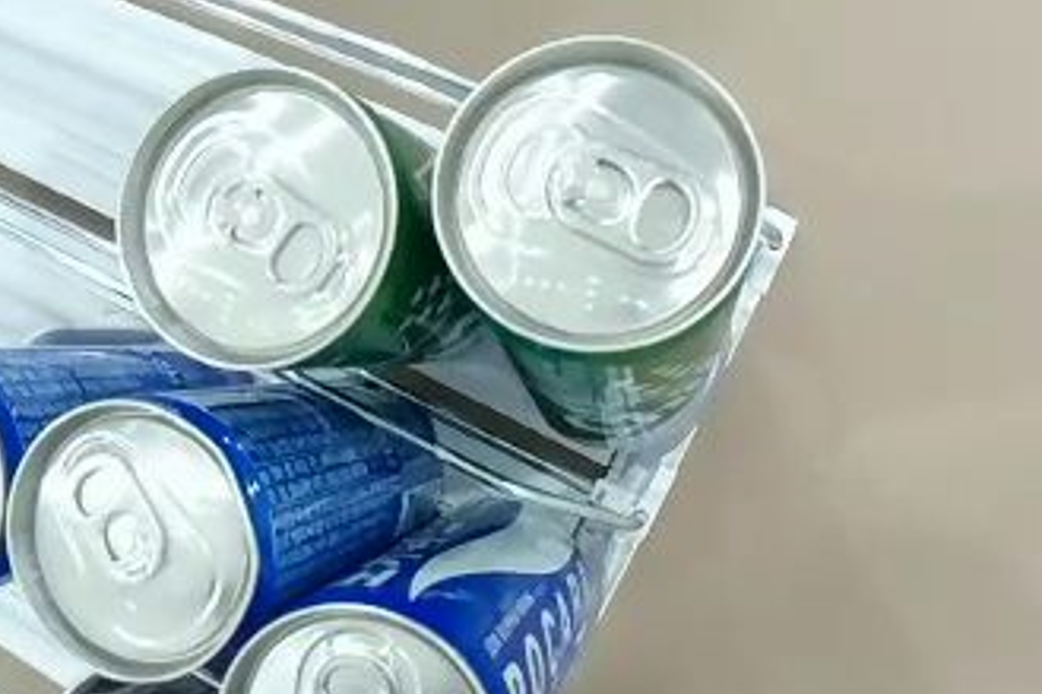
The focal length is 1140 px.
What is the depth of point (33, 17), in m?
0.344
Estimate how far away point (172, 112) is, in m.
0.190
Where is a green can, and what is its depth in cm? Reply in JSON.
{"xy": [600, 182], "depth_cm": 17.0}
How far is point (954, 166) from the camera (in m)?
0.288
